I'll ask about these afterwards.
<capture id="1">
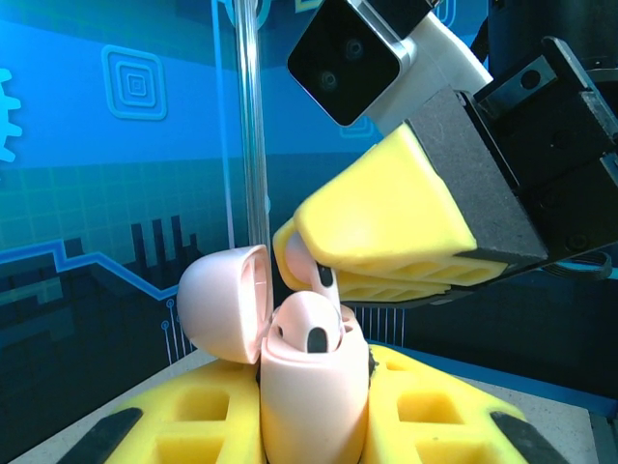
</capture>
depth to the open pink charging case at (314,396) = 60mm
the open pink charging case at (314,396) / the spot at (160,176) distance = 716mm
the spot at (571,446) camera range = 514mm
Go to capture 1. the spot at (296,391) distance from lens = 61mm
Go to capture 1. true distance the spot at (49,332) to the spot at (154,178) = 303mm
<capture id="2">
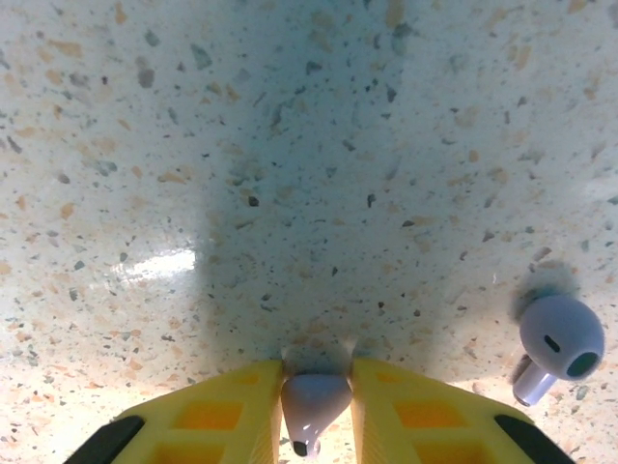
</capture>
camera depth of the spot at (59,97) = 62mm
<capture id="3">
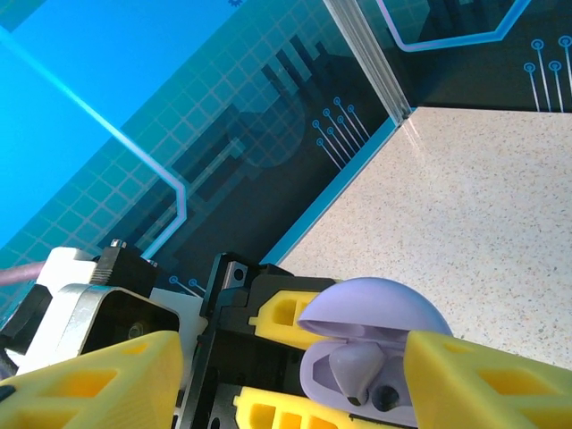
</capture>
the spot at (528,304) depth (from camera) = 425mm
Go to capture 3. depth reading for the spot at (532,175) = 532mm
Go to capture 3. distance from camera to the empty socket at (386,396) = 108mm
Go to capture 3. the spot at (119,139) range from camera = 623mm
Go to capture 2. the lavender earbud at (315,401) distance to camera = 83mm
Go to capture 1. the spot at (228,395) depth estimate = 66mm
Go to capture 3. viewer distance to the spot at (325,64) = 765mm
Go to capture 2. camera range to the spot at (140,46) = 59mm
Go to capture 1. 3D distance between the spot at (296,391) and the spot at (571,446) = 641mm
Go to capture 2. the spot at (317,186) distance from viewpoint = 69mm
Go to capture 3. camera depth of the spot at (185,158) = 687mm
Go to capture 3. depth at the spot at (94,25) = 558mm
